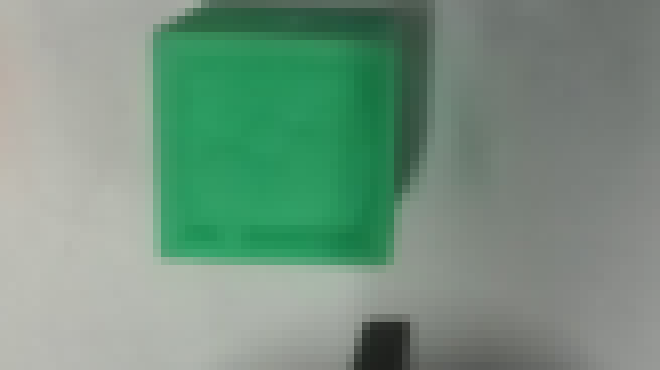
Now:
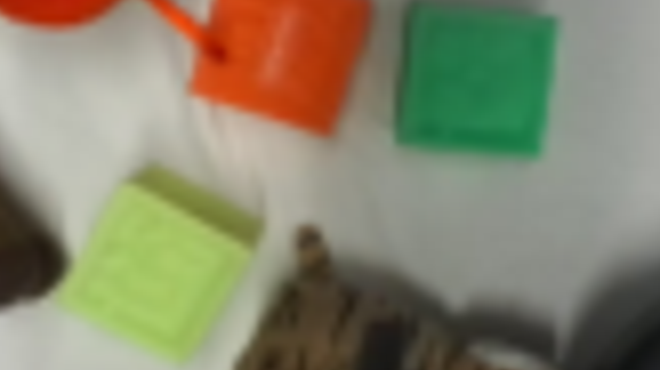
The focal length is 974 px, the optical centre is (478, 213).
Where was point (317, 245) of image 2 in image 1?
out of view
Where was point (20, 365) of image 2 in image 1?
out of view
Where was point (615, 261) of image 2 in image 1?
out of view
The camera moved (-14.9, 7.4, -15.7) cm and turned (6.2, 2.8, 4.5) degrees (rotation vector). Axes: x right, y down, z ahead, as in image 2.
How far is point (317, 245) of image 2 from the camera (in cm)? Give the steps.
In image 1: out of view, so can't triangulate
Depth ≈ 42.2 cm
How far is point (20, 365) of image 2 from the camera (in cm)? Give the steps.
In image 1: out of view, so can't triangulate
Depth ≈ 42.0 cm
